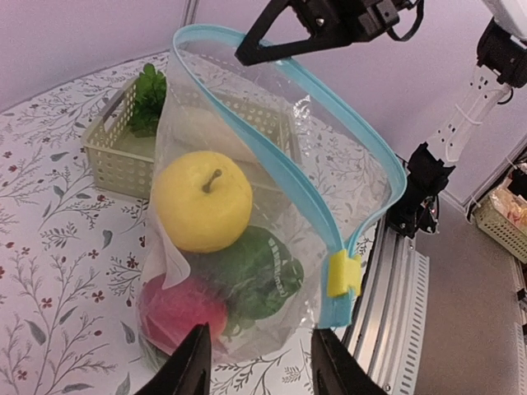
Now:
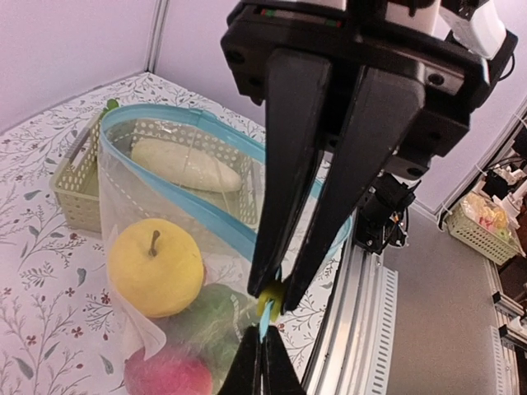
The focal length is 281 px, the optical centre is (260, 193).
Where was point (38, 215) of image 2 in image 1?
[64, 175]
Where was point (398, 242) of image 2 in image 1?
[429, 228]
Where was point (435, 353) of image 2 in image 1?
[463, 343]
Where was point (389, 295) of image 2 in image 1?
[421, 280]
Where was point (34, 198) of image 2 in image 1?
[61, 160]
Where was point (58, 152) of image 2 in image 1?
[88, 117]
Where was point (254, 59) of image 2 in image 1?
moved
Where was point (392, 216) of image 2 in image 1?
[423, 203]
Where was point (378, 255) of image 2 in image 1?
[410, 239]
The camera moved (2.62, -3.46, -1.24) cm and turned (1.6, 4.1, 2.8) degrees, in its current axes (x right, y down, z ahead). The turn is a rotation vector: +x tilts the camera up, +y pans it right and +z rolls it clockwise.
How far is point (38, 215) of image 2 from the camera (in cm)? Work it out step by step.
Same point in image 1: (64, 175)
Lens distortion: too large to triangulate
Depth by eye ≈ 33.5 cm
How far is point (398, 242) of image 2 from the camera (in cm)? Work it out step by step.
Same point in image 1: (429, 228)
Lens distortion: too large to triangulate
Depth by eye ≈ 57.8 cm
